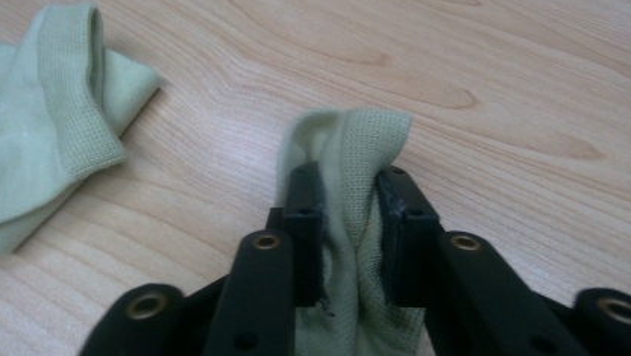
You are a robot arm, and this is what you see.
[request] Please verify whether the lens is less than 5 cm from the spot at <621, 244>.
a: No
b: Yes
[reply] a
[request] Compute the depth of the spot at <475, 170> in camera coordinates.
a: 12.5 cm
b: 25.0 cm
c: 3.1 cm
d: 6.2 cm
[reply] a
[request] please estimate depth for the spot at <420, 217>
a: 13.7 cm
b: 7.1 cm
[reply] b
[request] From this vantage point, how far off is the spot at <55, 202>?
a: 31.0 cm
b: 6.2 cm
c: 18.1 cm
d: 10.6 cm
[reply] d
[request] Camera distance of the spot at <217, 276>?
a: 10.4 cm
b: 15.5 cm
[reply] a
